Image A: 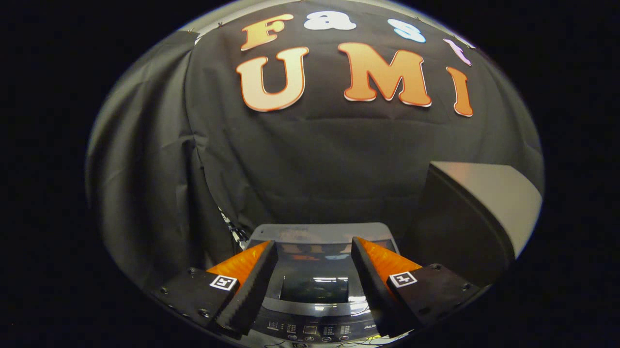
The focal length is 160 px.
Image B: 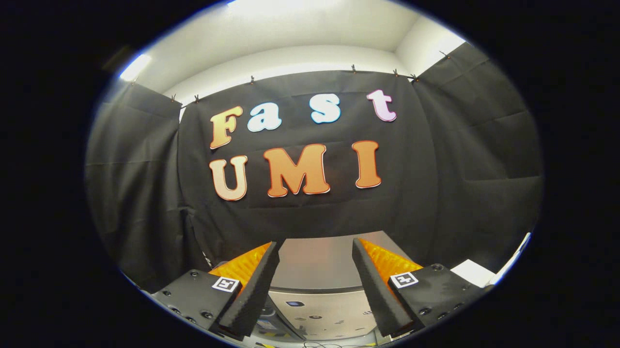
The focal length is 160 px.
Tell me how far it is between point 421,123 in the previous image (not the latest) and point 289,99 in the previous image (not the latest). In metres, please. 0.54 metres
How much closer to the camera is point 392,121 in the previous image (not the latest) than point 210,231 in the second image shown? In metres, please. 0.44 metres
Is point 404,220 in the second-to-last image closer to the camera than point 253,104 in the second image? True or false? true
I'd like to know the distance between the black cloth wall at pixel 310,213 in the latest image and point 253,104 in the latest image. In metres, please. 0.96 metres
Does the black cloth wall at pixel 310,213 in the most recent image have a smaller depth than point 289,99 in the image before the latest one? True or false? false
